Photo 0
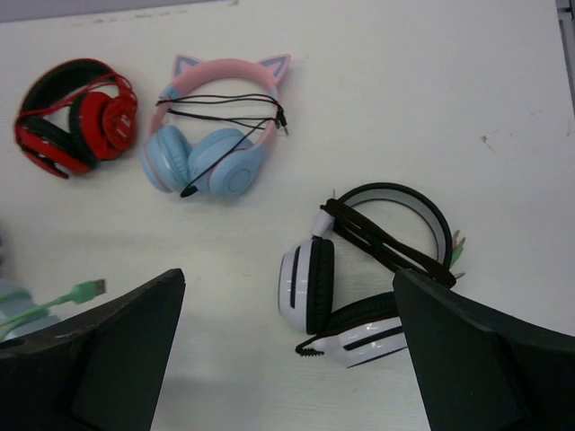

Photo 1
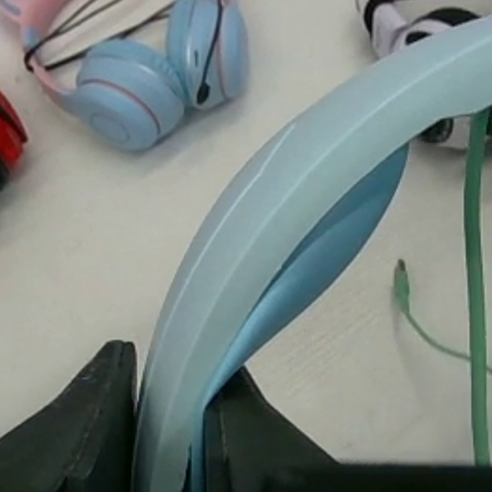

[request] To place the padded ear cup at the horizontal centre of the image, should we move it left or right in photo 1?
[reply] Right
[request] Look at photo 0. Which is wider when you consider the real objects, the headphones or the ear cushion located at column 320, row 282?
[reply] The headphones
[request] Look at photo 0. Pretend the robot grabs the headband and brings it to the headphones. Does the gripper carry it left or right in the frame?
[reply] Left
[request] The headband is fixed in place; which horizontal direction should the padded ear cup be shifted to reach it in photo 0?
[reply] Left
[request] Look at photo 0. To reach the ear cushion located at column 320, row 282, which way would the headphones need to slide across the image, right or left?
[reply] Right
